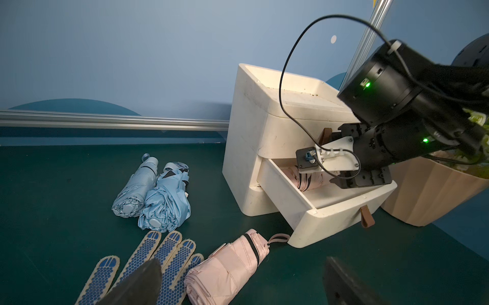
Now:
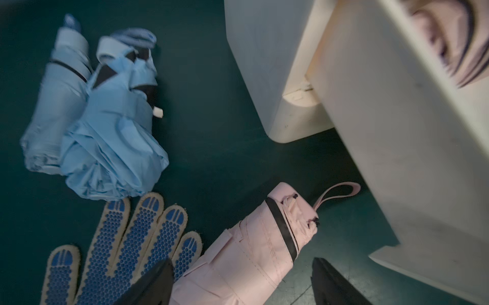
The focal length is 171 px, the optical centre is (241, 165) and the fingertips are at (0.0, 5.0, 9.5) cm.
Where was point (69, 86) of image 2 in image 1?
[151, 175]
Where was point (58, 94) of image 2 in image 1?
[146, 177]
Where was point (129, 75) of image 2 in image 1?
[181, 175]
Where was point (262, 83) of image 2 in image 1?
[240, 185]
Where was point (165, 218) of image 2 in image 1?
[182, 245]
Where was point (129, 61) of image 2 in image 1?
[180, 171]
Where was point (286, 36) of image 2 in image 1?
[249, 167]
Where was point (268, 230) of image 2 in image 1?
[244, 244]
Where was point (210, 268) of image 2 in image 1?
[214, 257]
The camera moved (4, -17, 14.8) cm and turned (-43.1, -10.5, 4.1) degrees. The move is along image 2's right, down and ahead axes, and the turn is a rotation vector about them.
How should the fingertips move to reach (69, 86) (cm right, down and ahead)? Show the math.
Same point in image 1: (151, 175)
Lens distortion: small
With the camera's turn undone = (151, 175) rotated by (43.1, 10.5, -4.1) degrees = (167, 36)
Parallax in x = 167 − 69 = 98 px
Pixels from centre = 167 − 241 = -74 px
Depth = (focal length × move right − pixels from centre × move ahead) ÷ parallax = (171 × 4 − (-74) × 14.8) ÷ 98 = (684 − (-1095.2)) ÷ 98 = 1779.2 ÷ 98 = 18.2 cm
Right of the camera ≈ -18.2 cm
Down from the camera ≈ -8.0 cm
From the fingertips = (right, down, depth) − fingertips = (-18.2, -8.0, 18.2) − (0.0, 5.0, 9.5) = (-18.2, -13.0, 8.7) cm
Between the fingers? no
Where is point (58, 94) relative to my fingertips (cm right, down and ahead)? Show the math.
Same point in image 1: (146, 177)
Lens distortion: small
With the camera's turn undone = (146, 177) rotated by (43.1, 10.5, -4.1) degrees = (163, 40)
Parallax in x = 163 − 58 = 105 px
Pixels from centre = 163 − 241 = -78 px
Depth = (focal length × move right − pixels from centre × move ahead) ÷ parallax = (171 × 4 − (-78) × 14.8) ÷ 105 = (684 − (-1154.4)) ÷ 105 = 1838.4 ÷ 105 = 17.5 cm
Right of the camera ≈ -18.6 cm
Down from the camera ≈ -6.9 cm
From the fingertips = (right, down, depth) − fingertips = (-18.6, -6.9, 17.5) − (0.0, 5.0, 9.5) = (-18.6, -11.9, 8.0) cm
Between the fingers? no
